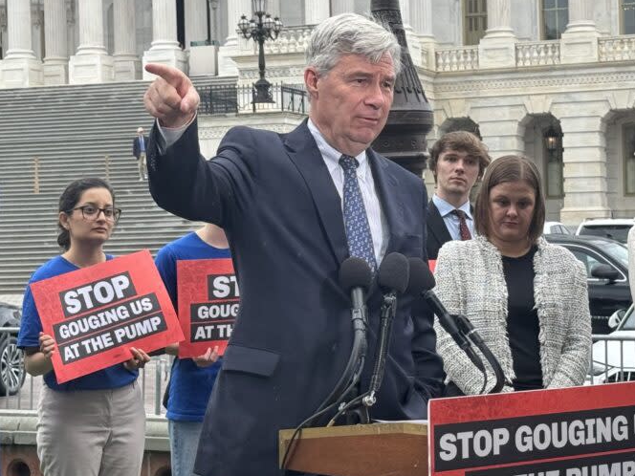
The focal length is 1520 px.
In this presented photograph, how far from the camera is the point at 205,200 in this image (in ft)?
15.5

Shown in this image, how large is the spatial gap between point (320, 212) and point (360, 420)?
0.71 meters

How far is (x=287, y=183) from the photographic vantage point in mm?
4950

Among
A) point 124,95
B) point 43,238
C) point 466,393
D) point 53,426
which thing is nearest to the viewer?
point 466,393

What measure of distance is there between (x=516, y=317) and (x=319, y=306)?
6.83ft

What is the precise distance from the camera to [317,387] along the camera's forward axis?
477 centimetres

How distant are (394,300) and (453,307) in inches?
84.1

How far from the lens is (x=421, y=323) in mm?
5299

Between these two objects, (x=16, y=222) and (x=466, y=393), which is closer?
(x=466, y=393)

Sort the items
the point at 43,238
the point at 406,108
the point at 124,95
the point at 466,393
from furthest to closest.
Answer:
the point at 124,95
the point at 43,238
the point at 406,108
the point at 466,393

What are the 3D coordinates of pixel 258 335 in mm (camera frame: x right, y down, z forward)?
(-186, 310, 4820)

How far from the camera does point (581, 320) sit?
265 inches

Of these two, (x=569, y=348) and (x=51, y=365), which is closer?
(x=569, y=348)

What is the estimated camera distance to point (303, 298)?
4.82 metres

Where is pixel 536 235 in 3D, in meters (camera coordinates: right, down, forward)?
(0.99, -0.01, 6.85)

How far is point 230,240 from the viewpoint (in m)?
5.01

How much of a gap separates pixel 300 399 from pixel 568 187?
47.5 meters

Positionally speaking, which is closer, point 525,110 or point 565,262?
point 565,262

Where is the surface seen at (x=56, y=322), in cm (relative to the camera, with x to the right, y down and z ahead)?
(-136, 44, 791)

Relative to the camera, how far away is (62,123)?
45.8 metres

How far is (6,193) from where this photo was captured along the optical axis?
39.9 m

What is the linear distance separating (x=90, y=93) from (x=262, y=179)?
146 ft

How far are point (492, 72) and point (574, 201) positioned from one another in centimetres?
518
